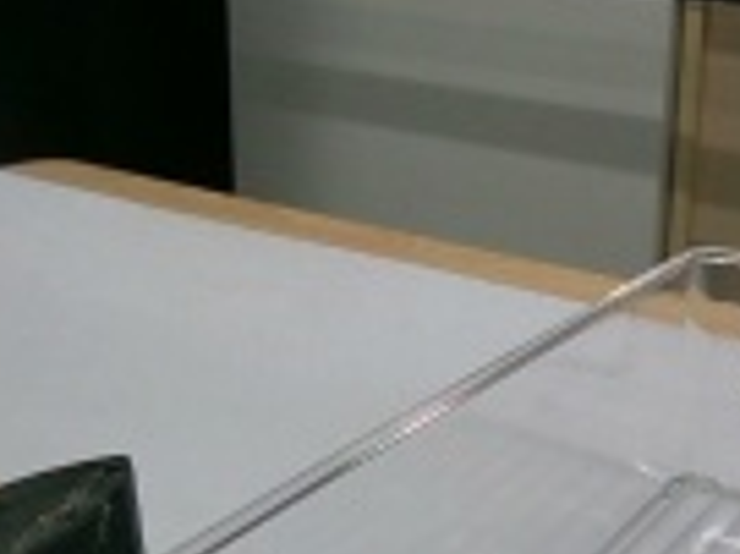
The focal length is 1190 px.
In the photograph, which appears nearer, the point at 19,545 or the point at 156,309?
the point at 19,545

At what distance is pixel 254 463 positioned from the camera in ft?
1.221

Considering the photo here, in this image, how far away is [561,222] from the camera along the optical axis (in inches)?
67.03

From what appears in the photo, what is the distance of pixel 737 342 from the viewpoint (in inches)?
12.35

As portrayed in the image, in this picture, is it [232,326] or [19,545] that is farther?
[232,326]

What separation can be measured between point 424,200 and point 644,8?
465 millimetres

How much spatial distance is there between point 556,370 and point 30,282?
321 mm

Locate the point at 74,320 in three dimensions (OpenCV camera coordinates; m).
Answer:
(-0.111, 0.019, 0.492)

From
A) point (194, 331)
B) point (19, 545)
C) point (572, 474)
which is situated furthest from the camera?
point (194, 331)

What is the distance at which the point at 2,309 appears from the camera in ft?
1.662

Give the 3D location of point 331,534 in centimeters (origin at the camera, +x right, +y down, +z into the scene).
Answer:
(-0.6, 4.7, 21.8)

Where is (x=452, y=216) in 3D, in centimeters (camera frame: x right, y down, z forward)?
(13.0, -8.9, 182.1)

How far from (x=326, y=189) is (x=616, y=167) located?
0.521 meters

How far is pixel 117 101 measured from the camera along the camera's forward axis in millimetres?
1701

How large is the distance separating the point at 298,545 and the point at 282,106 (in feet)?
5.887

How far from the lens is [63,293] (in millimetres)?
525

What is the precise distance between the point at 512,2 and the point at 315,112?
406 mm

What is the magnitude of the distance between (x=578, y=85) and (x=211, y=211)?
100.3cm

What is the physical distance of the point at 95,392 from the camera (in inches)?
16.79

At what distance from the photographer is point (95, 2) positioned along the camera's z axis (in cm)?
165.5

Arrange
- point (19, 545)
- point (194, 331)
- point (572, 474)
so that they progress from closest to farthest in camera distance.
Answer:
point (19, 545)
point (572, 474)
point (194, 331)

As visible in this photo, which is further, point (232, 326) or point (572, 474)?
point (232, 326)

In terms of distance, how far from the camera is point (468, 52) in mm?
1725
